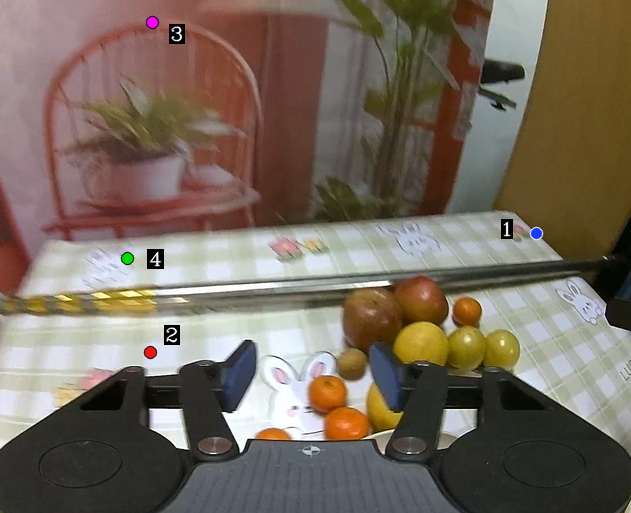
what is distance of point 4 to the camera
16.2 in
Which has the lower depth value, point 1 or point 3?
point 3
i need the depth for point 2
11.8 in
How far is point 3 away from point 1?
31.9 in
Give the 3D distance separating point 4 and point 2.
6.9 in
